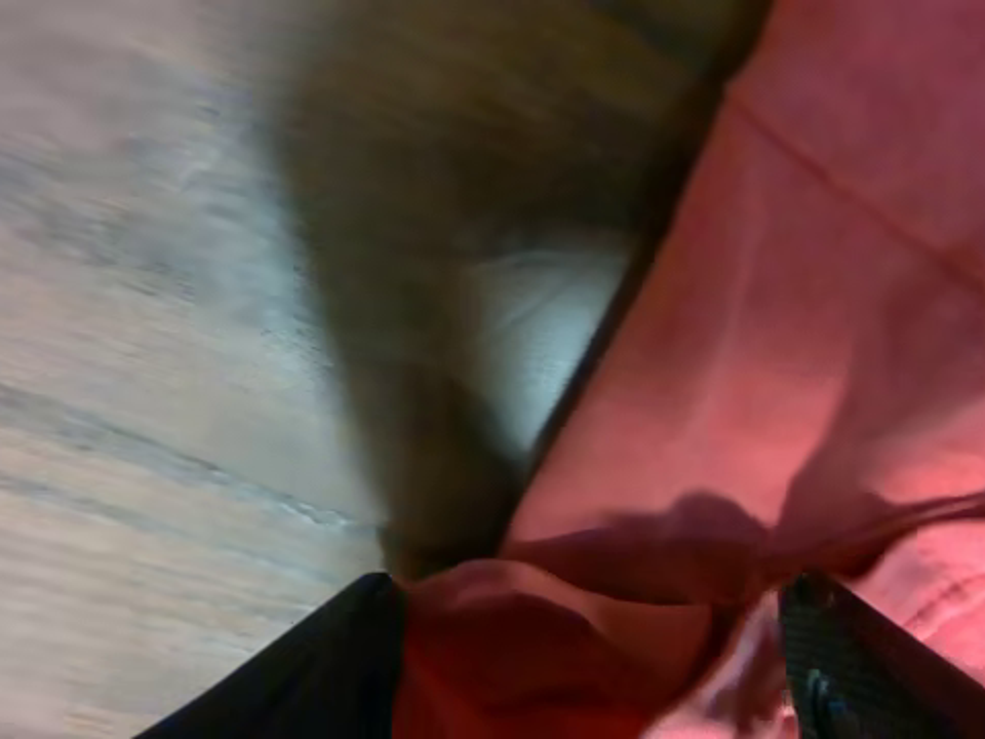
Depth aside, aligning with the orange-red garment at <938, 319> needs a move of 0.043 meters right and 0.042 meters up.
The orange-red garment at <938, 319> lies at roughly 0.081 meters from the camera.
